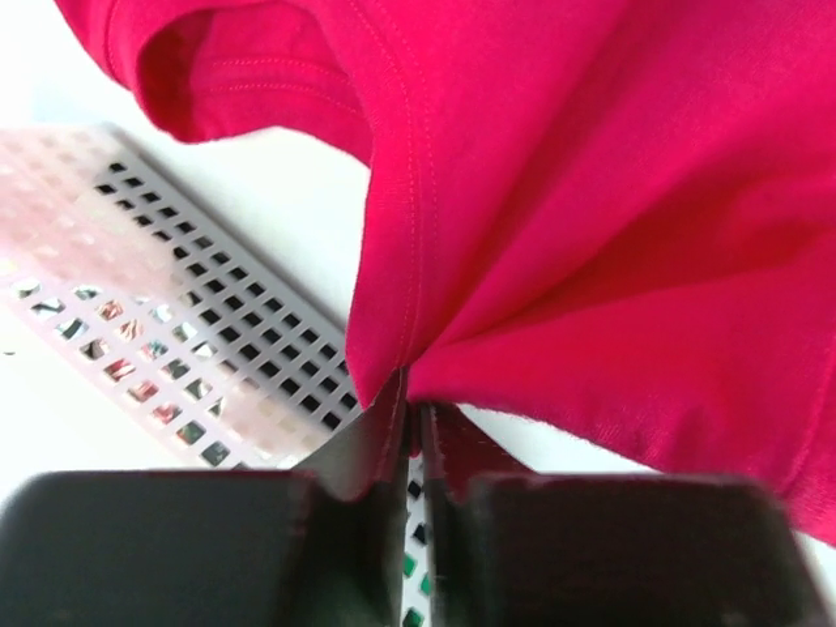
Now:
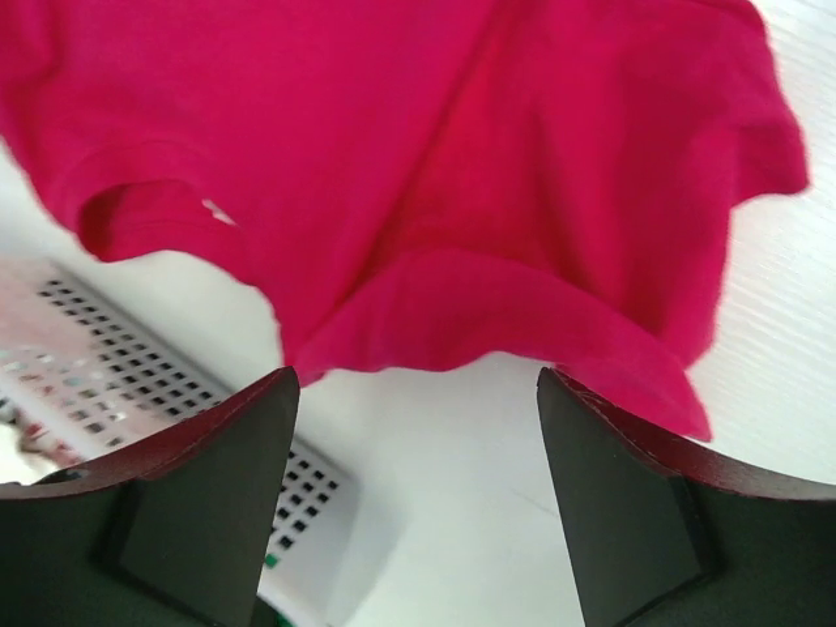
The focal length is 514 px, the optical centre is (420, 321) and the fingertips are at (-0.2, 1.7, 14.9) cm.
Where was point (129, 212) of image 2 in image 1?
[219, 61]
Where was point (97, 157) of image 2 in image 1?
out of view
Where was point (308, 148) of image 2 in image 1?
out of view
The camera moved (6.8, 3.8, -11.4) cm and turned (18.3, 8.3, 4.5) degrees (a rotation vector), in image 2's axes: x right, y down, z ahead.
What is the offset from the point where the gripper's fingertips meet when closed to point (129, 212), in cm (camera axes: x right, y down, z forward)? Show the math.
Same point in image 1: (219, 61)
Lens distortion: small
With the camera's turn undone = (219, 61) rotated by (-18.3, -8.3, -4.5) degrees = (139, 252)
Shift in y = 252 - 212 = 40 px
Pixels from centre = 252 - 321 = -69 px
Depth = (focal length * move down - pixels from centre * move ahead) / shift = (514 * 3.8 - (-69) * (-11.4)) / 40 = (1953.2 - 786.6) / 40 = 1166.6 / 40 = 29.2 cm
Right of the camera ~ -16.7 cm
Down from the camera ~ -6.2 cm
Offset = (right, down, depth) - fingertips = (-16.7, -6.2, 29.2) - (-0.2, 1.7, 14.9) = (-16.5, -7.9, 14.3) cm
Between the fingers? no
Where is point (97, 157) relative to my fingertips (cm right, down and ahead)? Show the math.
Same point in image 1: out of view, so can't triangulate
Estimated depth ~ 27.4 cm
Right of the camera ~ -17.5 cm
Down from the camera ~ -8.9 cm
Offset = (right, down, depth) - fingertips = (-17.5, -8.9, 27.4) - (-0.2, 1.7, 14.9) = (-17.3, -10.6, 12.5) cm
Between the fingers? no
